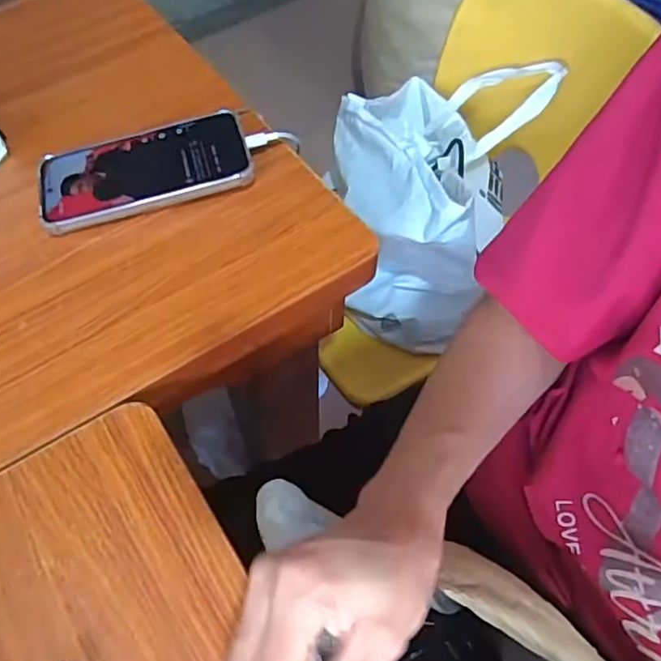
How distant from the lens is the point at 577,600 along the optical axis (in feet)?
1.19

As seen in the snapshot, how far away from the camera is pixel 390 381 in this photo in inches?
27.08

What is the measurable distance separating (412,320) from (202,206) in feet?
1.06

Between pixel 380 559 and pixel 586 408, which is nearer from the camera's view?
pixel 380 559

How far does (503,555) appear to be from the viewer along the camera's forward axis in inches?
15.87

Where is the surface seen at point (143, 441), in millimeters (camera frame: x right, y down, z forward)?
(-117, 69, 344)

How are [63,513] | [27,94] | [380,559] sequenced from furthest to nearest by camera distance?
[27,94], [63,513], [380,559]

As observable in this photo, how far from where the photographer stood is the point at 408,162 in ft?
1.97

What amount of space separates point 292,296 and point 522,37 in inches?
17.09

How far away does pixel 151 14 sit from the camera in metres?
0.58

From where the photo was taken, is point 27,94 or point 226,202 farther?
point 27,94

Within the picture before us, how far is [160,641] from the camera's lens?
287 mm

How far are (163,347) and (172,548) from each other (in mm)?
133

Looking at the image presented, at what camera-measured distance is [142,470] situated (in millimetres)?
333

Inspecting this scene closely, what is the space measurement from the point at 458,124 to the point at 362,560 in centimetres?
60.8

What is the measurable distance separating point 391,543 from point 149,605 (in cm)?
14.7

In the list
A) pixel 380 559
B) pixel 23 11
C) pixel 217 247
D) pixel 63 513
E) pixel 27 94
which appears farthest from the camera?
pixel 23 11

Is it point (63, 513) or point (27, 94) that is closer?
point (63, 513)

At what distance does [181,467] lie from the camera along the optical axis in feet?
1.10

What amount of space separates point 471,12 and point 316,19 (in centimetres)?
98.2

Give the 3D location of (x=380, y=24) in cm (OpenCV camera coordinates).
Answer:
(9.1, -61.1, 119.3)

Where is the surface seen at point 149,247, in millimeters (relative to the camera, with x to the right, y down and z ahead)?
(-140, -63, 428)

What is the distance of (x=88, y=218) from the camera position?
424 millimetres
